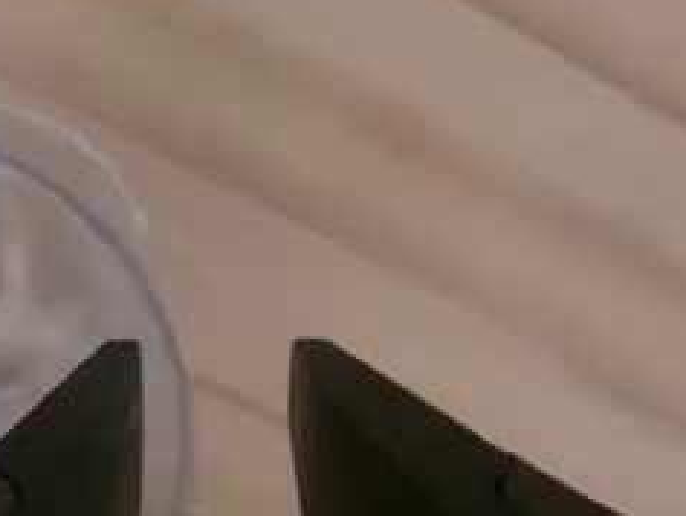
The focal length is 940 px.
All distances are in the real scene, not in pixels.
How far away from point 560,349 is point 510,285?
0.054ft

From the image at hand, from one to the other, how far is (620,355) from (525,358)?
19 mm

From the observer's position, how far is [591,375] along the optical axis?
204 mm

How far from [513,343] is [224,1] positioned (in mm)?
89

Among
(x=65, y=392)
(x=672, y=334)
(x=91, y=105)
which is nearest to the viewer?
(x=65, y=392)

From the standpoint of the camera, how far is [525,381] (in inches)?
7.92

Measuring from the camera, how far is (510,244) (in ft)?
0.645

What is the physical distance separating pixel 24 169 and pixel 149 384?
0.164 feet

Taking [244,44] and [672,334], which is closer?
[244,44]

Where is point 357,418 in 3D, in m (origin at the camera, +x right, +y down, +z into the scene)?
(0.001, 0.014, 0.087)

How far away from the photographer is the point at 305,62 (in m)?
0.184

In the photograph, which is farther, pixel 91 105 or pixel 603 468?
pixel 603 468

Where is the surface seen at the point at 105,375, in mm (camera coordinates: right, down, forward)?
(-24, 12, 91)

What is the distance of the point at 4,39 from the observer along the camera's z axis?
0.562ft

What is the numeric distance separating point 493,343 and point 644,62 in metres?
0.062

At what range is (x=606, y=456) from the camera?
20.7 centimetres

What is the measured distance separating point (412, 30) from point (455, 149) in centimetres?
2.5

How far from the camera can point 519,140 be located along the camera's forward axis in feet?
0.635

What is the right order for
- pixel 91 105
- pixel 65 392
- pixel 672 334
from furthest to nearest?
pixel 672 334
pixel 91 105
pixel 65 392

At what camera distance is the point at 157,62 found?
178 millimetres

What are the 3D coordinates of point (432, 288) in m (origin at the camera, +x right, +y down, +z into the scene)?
(0.016, 0.006, 0.195)

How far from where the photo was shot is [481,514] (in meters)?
0.071
